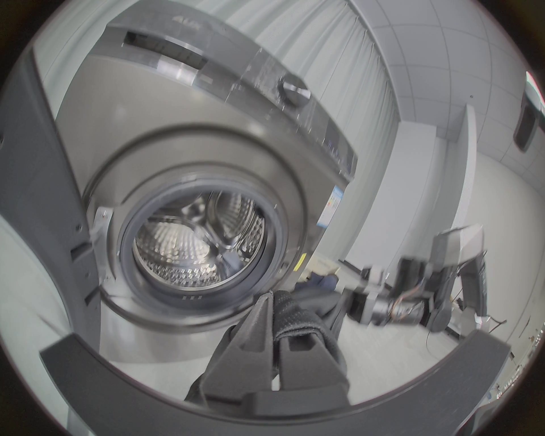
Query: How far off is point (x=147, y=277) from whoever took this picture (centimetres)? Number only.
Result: 24.2
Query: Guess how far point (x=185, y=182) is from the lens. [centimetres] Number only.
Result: 17.8
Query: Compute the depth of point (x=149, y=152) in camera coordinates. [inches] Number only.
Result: 5.5
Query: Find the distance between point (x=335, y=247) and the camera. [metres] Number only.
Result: 1.926
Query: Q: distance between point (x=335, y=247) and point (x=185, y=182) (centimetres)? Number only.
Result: 205.9
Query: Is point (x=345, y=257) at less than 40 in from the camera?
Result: No
